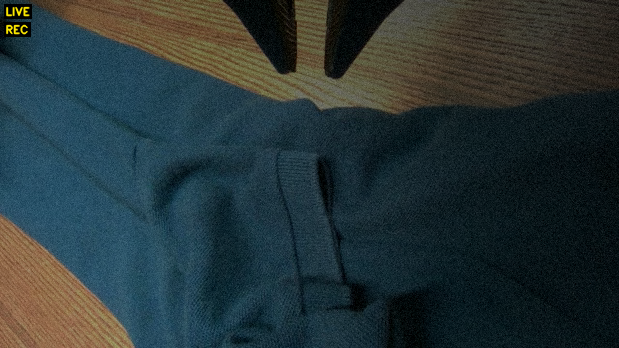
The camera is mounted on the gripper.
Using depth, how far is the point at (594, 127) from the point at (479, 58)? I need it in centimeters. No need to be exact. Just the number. 6
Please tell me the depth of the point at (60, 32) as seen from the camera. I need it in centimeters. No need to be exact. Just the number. 28
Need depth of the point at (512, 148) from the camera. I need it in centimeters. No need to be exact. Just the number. 11
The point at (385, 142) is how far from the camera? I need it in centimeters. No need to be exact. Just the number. 14
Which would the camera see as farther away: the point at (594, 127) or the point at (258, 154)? point at (258, 154)
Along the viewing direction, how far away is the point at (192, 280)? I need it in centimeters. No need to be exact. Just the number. 13
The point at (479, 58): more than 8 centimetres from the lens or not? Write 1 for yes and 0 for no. 1
